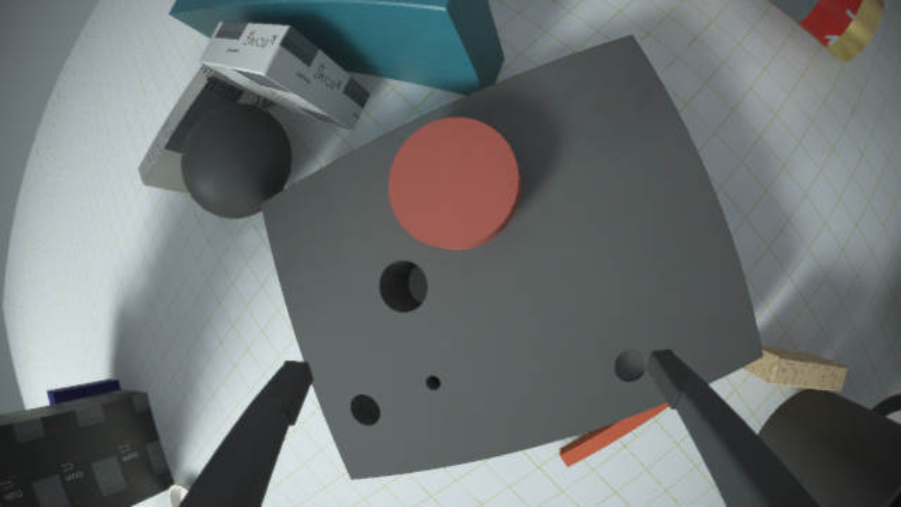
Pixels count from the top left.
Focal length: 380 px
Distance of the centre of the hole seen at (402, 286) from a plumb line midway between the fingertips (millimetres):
48
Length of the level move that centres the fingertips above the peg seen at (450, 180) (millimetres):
64
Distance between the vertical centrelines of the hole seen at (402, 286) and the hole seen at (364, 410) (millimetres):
61
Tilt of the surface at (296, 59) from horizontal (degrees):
90
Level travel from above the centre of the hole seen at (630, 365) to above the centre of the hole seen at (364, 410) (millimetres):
116
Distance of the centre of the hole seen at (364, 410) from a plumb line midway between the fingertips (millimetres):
74
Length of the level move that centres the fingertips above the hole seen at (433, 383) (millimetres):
37
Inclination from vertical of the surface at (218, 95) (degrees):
0
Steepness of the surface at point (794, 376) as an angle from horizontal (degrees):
0
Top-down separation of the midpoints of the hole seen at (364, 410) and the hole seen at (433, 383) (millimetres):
37
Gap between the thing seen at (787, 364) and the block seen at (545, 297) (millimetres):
9
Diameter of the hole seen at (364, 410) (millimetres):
16
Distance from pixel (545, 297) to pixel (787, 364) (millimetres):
116
